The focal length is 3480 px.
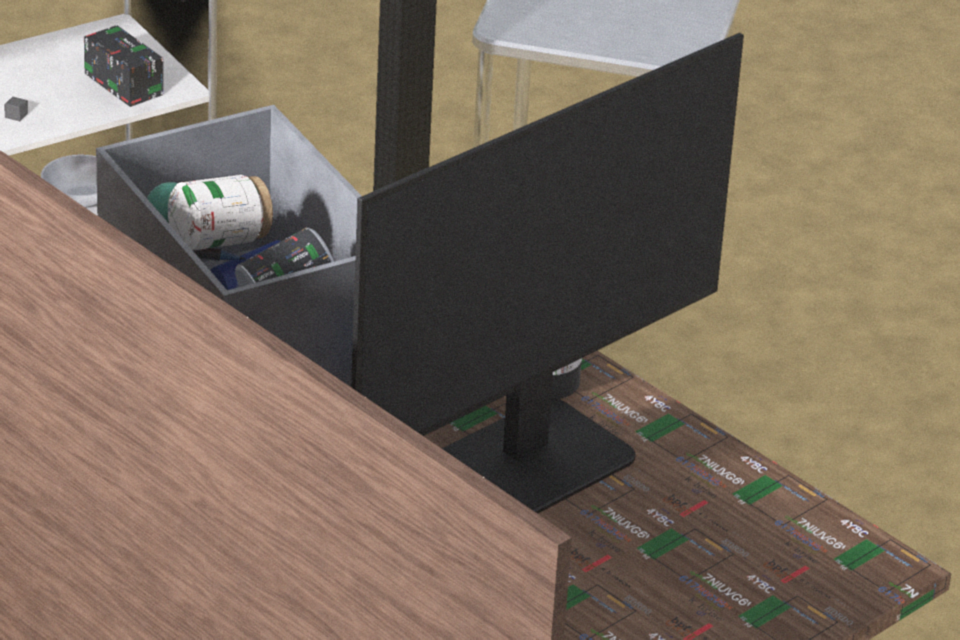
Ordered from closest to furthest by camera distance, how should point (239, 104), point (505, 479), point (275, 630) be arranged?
point (275, 630), point (505, 479), point (239, 104)

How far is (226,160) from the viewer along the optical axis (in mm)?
4664

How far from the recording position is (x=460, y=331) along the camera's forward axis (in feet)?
13.678

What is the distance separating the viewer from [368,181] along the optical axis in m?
6.664

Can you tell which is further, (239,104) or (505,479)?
(239,104)

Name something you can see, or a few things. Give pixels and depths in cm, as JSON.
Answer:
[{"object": "jar", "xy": [220, 211], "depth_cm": 444.1}]

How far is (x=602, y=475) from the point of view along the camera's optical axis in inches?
172.08

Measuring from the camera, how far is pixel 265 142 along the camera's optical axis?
468.2 cm

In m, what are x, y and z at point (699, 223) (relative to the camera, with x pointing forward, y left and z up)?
(4.406, -0.278, 0.122)

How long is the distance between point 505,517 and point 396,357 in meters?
0.502

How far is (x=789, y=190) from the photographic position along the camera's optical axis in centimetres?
670.9

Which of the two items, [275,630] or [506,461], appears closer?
[275,630]

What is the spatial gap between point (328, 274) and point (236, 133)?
1.234 ft

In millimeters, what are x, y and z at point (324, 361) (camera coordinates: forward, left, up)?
(4429, 198, -53)

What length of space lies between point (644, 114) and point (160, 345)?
66.2 cm

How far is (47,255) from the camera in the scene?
13.609 ft

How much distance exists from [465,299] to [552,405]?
15.05 inches

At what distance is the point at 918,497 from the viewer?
5919 millimetres
